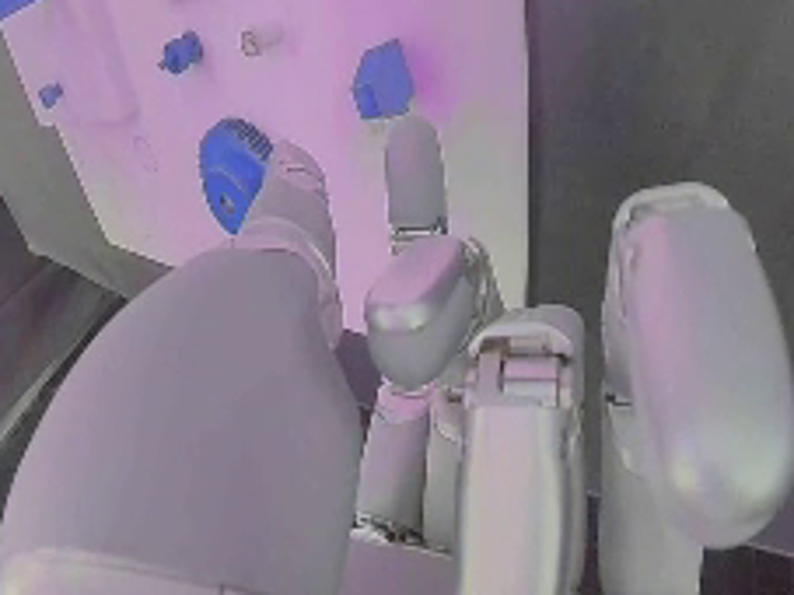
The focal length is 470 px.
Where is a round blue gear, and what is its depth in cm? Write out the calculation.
Position in the image: (236, 155)
Edge pixels: (210, 207), (250, 126)
Size in the image = √((250 − 210)² + (207 − 126)²) = 90 px
Actual size ≈ 4.2 cm
Depth = focal length × actual size / size in the image = 470 × 4.2 / 90 = 21.9 cm
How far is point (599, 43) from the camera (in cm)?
12.9
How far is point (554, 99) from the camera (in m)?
0.15
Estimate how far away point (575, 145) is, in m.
0.15
